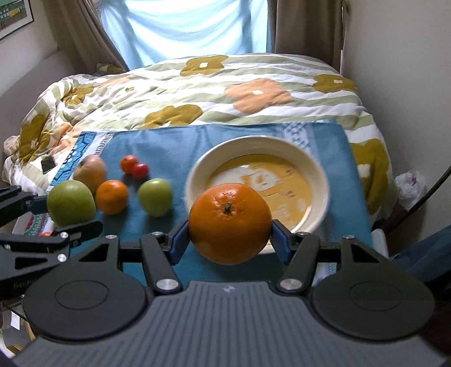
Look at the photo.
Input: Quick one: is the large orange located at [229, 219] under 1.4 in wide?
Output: no
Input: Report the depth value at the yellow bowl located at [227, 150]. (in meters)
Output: 0.346 m
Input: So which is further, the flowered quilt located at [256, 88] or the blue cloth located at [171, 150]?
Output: the flowered quilt
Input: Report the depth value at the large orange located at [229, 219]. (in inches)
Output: 4.5 in
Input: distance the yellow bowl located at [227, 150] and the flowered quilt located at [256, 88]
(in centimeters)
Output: 64.0 cm
